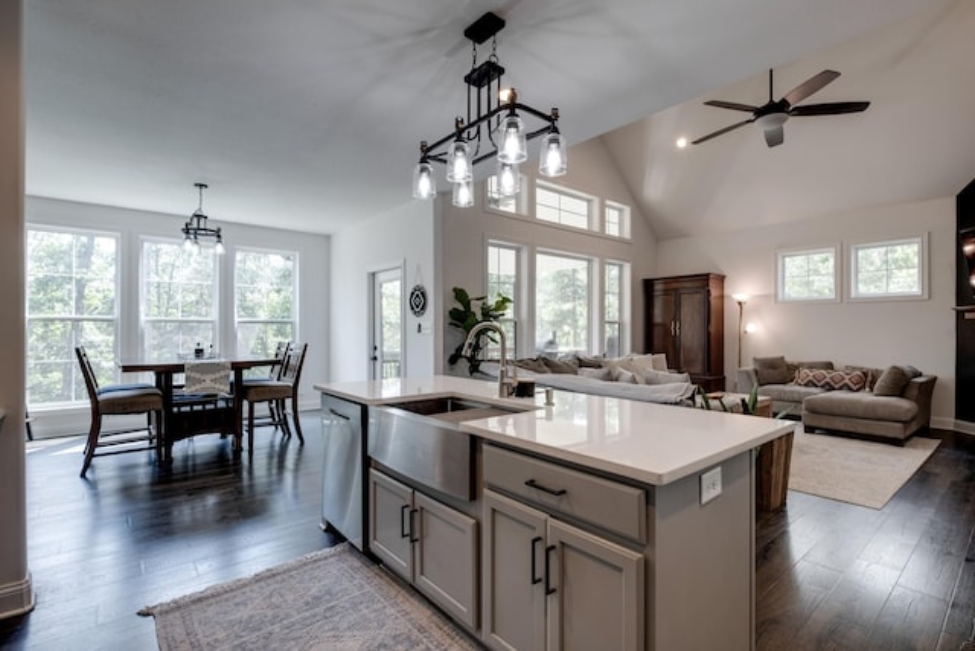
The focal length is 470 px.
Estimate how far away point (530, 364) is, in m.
5.449
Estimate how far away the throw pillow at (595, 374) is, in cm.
438.7
